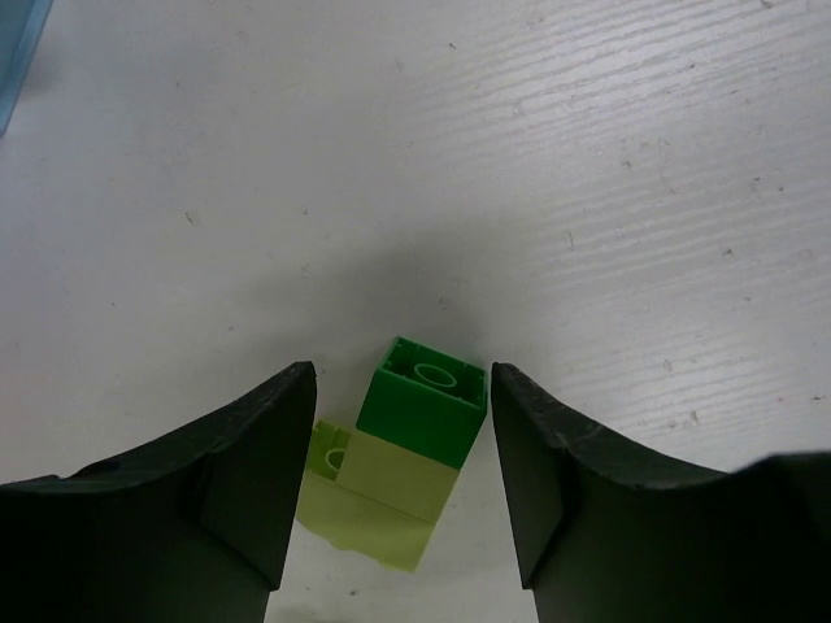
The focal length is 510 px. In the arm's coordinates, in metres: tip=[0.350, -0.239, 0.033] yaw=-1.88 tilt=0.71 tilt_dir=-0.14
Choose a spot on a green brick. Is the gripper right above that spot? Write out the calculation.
Green brick: at (425, 403)
Spot straight below the gripper: (399, 374)
Error right in the picture ~ 0.009 m
Error up in the picture ~ -0.003 m
Picture right, in the arm's axes = (cos(yaw), sin(yaw)) = (cos(-1.88), sin(-1.88)) = (-0.304, -0.953)
Picture up, in the arm's axes = (-sin(yaw), cos(yaw)) = (0.953, -0.304)
Move = error right * picture right + error up * picture up = 0.009 * (-0.304, -0.953) + (-0.003) * (0.953, -0.304) = (-0.006, -0.008) m
Goal = tip + move = (0.350, -0.239) + (-0.006, -0.008) = (0.344, -0.247) m
Length of the move = sqrt((-0.006)**2 + (-0.008)**2) = 0.010 m
Lined up (within 0.02 m)? 0.010 < 0.02, so yes
